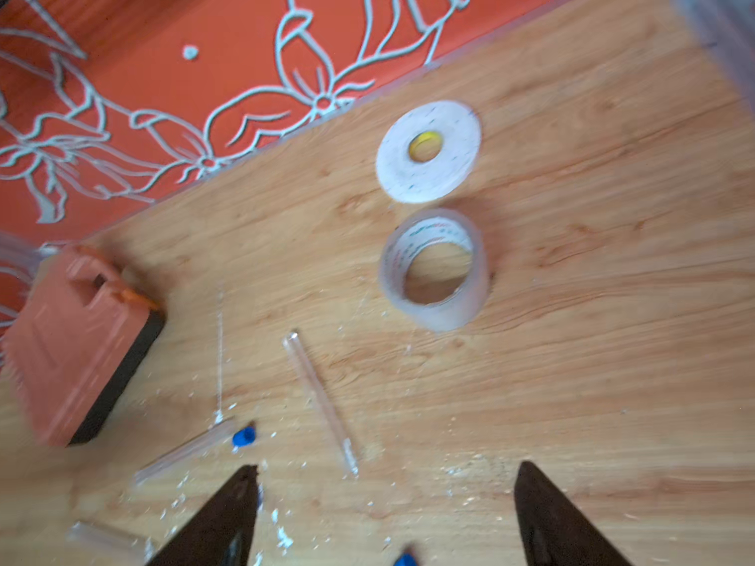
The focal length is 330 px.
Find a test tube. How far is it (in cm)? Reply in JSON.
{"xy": [290, 343], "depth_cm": 37.4}
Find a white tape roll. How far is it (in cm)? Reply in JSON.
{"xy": [433, 227], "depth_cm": 31.6}
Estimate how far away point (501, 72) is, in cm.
39.4
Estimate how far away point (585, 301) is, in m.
0.27
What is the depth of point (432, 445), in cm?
27.9
